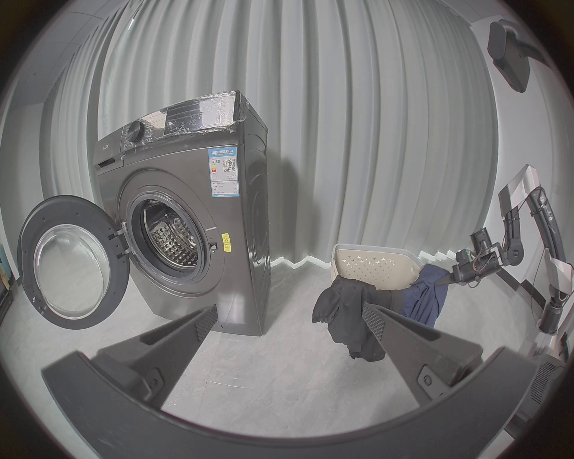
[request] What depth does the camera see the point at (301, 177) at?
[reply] ~84 cm
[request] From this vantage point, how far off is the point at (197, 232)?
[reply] ~39 cm
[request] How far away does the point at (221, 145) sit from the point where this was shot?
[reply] ~30 cm
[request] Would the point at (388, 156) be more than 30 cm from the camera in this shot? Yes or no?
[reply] yes
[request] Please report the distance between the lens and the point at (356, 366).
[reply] ~45 cm
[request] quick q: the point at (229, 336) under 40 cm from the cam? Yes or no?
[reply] no
